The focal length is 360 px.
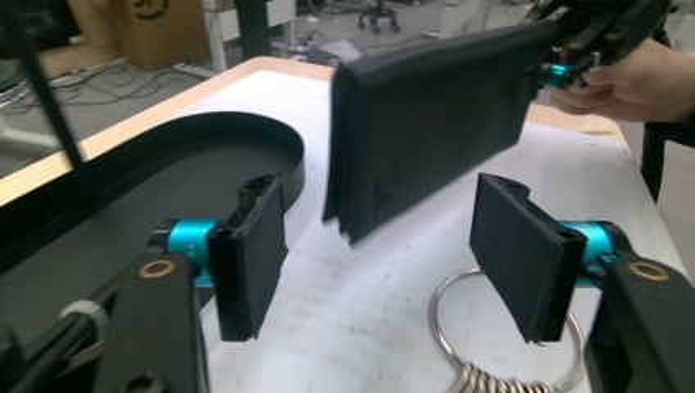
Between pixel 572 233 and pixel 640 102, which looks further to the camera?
pixel 640 102

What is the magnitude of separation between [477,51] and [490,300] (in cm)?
15.3

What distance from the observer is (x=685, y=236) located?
123.4cm

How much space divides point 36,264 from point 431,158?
0.886 feet

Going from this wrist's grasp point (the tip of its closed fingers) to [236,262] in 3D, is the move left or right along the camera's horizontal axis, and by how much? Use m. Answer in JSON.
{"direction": "left", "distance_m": 0.033}

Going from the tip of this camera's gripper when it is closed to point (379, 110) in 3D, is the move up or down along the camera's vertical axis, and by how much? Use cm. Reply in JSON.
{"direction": "up", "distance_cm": 4.6}

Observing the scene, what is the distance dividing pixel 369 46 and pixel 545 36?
2.706m

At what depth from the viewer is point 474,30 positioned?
2.862 m

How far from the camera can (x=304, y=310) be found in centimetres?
21.9

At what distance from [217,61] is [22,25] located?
204.9 centimetres

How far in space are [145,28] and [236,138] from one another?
222.7 centimetres

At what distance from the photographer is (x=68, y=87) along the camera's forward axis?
198.8 centimetres

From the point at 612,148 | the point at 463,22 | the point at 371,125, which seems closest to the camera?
the point at 371,125

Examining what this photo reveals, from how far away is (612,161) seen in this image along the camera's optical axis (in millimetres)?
374

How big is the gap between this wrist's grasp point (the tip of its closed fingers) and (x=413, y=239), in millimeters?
165

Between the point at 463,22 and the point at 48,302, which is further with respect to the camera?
the point at 463,22

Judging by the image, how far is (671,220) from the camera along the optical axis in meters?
1.300

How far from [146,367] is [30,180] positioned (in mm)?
405

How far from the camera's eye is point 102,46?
7.368 ft

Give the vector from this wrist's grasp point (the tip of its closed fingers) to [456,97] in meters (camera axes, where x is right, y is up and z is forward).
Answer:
(0.051, 0.062, 0.084)

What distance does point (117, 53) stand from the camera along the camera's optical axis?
2.324 meters

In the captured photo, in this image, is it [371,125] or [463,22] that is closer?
[371,125]

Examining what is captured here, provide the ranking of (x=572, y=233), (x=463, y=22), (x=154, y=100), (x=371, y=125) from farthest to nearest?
(x=463, y=22) > (x=154, y=100) > (x=371, y=125) > (x=572, y=233)

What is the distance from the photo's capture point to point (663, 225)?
0.970 ft

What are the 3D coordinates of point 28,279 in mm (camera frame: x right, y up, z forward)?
(-207, -54, 229)

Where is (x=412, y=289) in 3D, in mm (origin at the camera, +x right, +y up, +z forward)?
(43, -61, 235)

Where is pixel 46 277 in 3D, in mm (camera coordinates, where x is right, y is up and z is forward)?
(-197, -53, 231)
